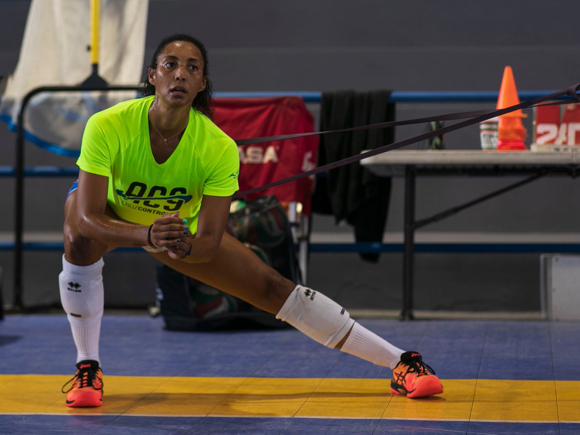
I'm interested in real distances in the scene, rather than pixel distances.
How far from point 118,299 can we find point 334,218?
2.21 m

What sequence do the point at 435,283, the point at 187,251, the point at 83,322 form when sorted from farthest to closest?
the point at 435,283, the point at 83,322, the point at 187,251

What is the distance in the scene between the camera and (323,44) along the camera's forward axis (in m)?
12.9

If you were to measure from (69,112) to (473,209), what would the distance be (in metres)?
4.04

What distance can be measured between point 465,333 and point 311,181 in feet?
7.12

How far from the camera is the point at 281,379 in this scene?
5.14 meters

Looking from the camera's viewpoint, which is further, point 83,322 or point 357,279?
point 357,279

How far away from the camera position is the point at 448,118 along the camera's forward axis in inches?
187

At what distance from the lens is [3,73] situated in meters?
13.2

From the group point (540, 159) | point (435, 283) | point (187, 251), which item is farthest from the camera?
point (435, 283)

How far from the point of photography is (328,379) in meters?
5.12

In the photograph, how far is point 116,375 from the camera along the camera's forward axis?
5371mm

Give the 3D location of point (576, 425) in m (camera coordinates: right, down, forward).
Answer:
(0.80, 0.58, 3.77)

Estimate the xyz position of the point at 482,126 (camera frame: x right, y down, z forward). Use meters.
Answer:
(1.12, -0.53, 7.87)

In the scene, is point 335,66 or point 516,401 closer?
point 516,401

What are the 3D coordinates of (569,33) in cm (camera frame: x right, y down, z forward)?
(252, -166, 1216)

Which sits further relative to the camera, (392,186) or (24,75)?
(392,186)

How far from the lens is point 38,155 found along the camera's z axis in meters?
13.1

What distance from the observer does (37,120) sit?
9.60 metres

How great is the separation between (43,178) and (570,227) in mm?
4982

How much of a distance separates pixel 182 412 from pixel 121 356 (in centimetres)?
190

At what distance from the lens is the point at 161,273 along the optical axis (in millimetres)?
7598

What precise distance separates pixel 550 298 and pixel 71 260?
13.2ft
